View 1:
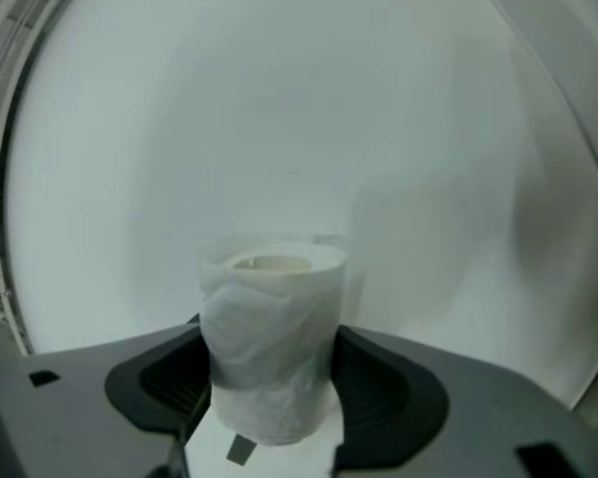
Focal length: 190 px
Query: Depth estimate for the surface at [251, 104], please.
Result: I'd estimate 155 mm.
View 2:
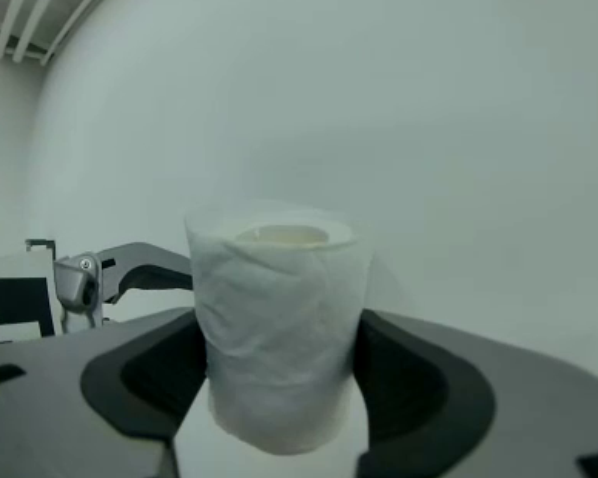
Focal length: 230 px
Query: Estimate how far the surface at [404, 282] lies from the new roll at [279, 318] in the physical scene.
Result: I'd say 231 mm.
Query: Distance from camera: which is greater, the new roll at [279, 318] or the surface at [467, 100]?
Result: It's the surface at [467, 100].
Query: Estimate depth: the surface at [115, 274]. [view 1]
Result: Somewhere near 201 mm.
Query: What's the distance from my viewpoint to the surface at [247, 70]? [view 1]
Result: Looks like 149 mm.
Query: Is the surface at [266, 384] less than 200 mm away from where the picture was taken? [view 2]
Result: Yes
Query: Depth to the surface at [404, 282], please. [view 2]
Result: I'd estimate 271 mm.
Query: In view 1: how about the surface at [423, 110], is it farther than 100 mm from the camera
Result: Yes
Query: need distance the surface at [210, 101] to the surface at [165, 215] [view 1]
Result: It's about 132 mm.
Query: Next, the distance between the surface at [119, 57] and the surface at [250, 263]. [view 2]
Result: approx 907 mm
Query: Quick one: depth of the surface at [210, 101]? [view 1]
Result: Maybe 157 mm.
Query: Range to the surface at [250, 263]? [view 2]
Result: Close to 76 mm.
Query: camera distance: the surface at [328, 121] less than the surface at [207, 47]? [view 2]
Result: Yes
